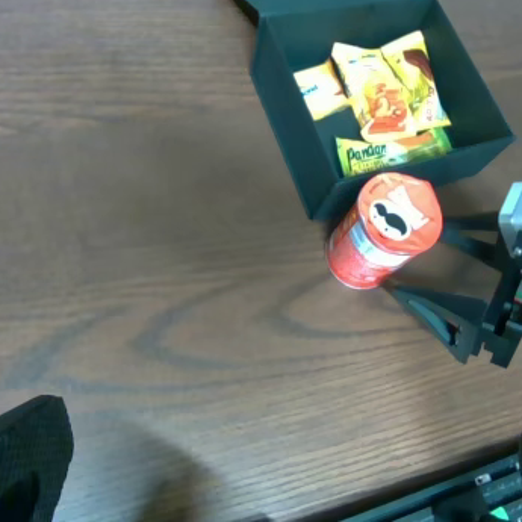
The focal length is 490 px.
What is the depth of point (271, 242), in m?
0.461
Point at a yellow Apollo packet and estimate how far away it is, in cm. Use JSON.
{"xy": [404, 52], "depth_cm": 52.6}
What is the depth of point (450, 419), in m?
0.439
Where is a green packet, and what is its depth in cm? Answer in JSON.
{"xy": [365, 158], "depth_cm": 48.6}
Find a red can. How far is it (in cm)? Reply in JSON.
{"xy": [391, 226], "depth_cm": 37.4}
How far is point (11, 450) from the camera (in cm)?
7.7
